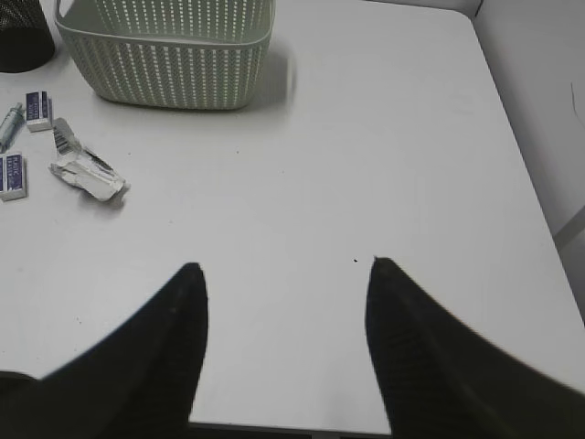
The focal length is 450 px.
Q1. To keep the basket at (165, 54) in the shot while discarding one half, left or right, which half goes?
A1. Right.

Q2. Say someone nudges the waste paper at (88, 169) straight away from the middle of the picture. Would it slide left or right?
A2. Left.

